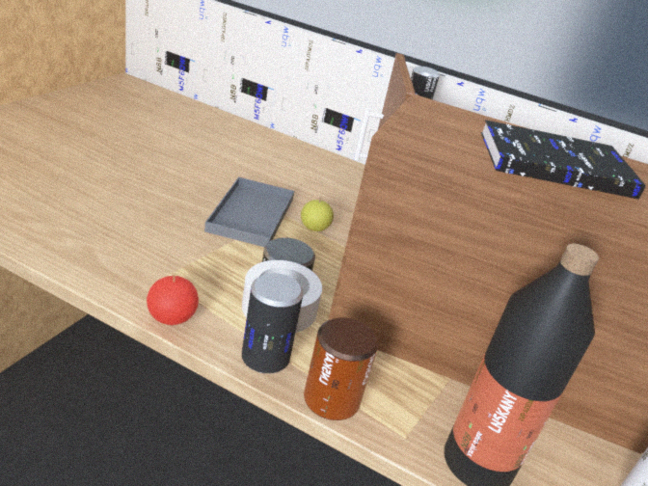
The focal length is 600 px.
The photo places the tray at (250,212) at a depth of 1114 mm.
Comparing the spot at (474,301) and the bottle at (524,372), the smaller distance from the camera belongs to the bottle at (524,372).
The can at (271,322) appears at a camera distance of 733 mm.
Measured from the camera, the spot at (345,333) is 713 mm away.
